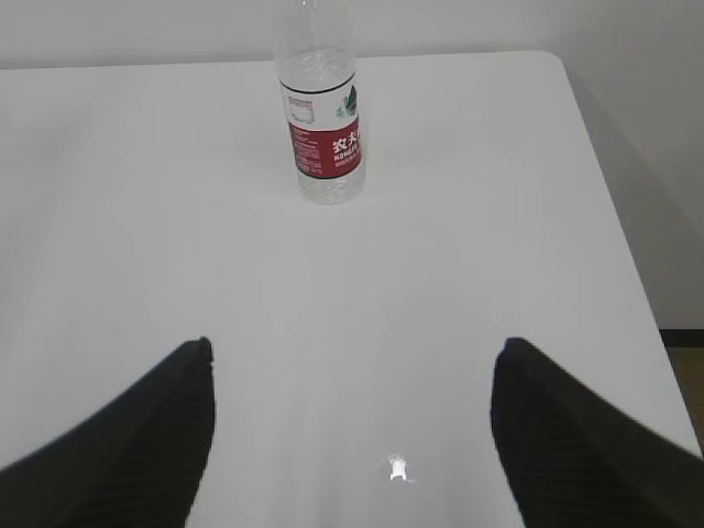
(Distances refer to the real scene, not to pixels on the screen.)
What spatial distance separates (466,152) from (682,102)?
1.203ft

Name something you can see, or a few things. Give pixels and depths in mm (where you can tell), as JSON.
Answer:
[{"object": "small bright glint", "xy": [398, 472], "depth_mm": 341}, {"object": "water bottle", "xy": [321, 108]}]

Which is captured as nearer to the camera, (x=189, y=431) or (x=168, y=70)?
(x=189, y=431)

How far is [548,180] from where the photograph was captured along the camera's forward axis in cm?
50.6

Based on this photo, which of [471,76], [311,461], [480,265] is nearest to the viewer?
[311,461]

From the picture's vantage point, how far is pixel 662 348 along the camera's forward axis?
387mm

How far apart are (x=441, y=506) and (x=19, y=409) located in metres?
0.30

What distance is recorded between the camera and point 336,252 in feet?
1.53

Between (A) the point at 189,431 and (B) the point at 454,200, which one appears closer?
(A) the point at 189,431

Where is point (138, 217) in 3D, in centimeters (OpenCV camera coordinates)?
(-20.2, -2.5, 50.7)

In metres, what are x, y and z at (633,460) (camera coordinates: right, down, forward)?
(0.037, 0.029, 0.072)

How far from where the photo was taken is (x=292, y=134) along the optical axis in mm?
454

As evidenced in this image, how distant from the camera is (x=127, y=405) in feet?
0.28

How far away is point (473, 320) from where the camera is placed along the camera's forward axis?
1.351 ft

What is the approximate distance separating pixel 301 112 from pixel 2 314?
29.2 centimetres

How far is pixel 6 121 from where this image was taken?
61.7 cm

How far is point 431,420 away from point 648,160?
0.62m

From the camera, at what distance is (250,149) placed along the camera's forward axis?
56.3cm
